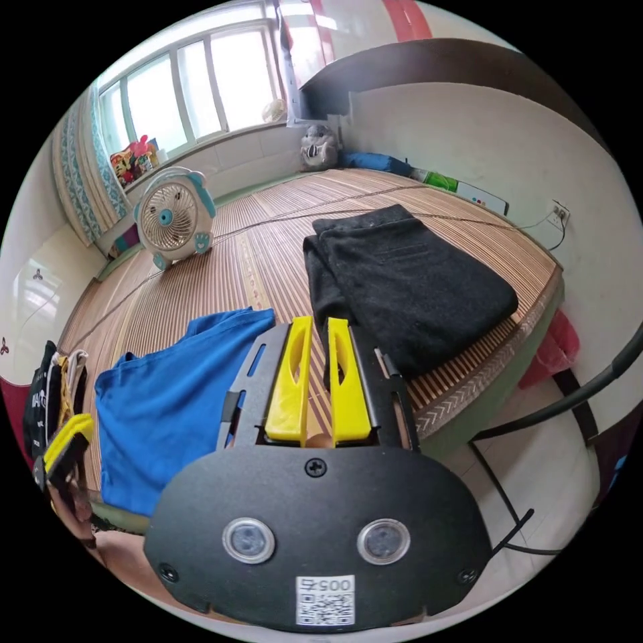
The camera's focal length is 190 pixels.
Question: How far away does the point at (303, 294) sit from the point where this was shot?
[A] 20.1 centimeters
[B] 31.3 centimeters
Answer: B

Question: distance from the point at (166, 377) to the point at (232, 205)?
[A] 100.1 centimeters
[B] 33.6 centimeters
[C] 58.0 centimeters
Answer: A

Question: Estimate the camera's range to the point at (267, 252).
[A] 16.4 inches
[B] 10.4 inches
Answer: A

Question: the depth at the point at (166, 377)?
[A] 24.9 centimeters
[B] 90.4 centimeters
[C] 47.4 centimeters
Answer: A

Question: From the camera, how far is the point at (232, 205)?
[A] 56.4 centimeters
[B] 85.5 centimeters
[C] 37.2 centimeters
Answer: B

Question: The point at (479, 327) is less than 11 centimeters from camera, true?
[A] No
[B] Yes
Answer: A

